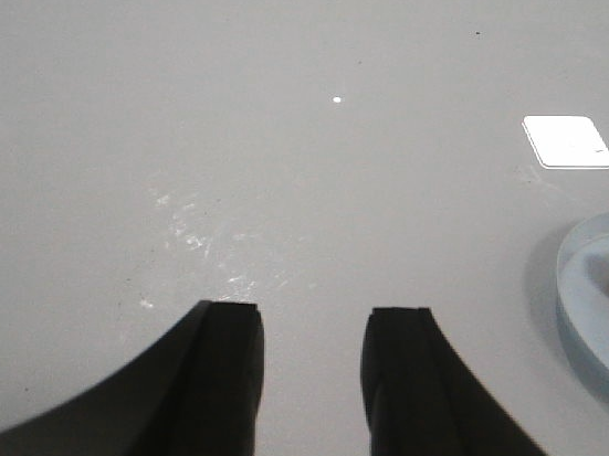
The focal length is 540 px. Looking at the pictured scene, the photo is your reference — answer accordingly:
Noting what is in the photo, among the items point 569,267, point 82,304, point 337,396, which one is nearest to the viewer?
point 337,396

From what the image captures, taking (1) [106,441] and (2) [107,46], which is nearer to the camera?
(1) [106,441]

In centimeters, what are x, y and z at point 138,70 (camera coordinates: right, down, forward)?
(-17.5, -16.7, 57.9)

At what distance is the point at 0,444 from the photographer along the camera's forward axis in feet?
0.221

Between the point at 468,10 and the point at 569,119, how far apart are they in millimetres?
227

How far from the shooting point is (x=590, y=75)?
1.973ft

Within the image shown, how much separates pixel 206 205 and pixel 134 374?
0.375 m

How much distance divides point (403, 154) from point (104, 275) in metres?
0.281

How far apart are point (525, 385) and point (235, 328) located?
12.30 inches

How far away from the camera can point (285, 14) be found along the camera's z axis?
66.6 cm

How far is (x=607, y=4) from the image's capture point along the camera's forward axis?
2.336 feet

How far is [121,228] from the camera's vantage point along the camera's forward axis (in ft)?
1.435

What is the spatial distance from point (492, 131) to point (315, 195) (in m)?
0.200

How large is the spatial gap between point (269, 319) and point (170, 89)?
0.956 ft

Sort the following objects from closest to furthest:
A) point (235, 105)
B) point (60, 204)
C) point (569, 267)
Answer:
point (569, 267), point (60, 204), point (235, 105)

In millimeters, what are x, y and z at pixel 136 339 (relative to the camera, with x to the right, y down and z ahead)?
(-114, 76, 374)

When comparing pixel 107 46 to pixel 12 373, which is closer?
pixel 12 373

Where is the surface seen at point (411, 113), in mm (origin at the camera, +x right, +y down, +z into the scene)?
(109, -117, 547)

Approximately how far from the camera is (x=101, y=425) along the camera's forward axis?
0.072 m

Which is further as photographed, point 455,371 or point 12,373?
point 12,373

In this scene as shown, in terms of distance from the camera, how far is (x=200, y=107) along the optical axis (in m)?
0.542

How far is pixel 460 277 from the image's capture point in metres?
0.416

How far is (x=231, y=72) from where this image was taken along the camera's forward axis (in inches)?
22.97
